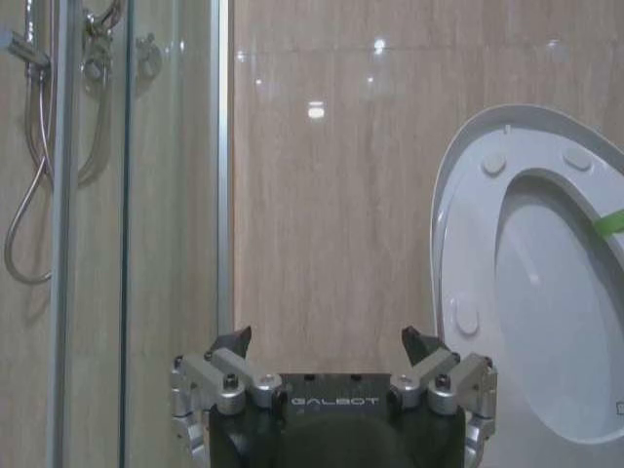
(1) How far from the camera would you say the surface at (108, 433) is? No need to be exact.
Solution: Approx. 37 cm.
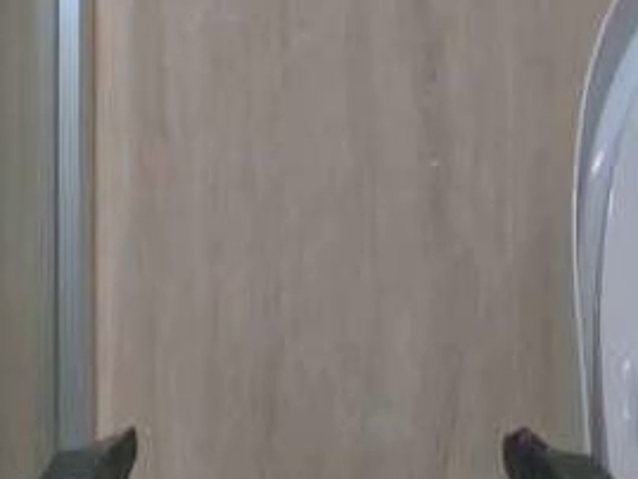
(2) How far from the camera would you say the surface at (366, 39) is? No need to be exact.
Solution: Approx. 82 cm.
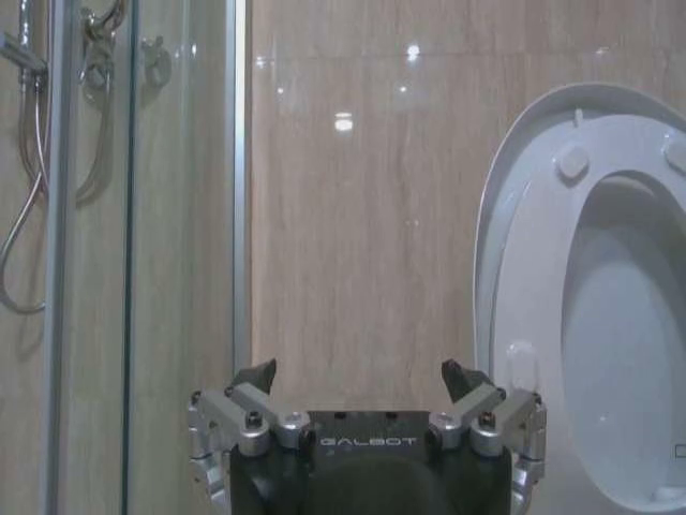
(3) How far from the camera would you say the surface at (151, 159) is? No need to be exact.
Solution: Approx. 47 cm.
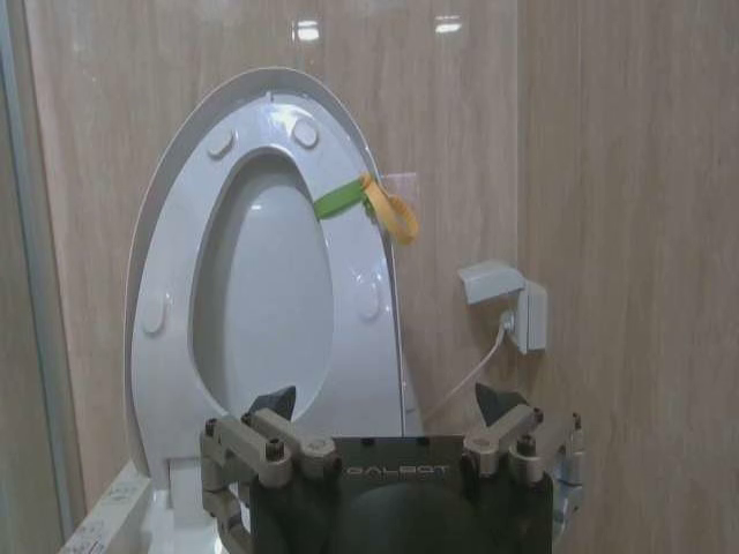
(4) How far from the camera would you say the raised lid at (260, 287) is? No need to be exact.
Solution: Approx. 55 cm.
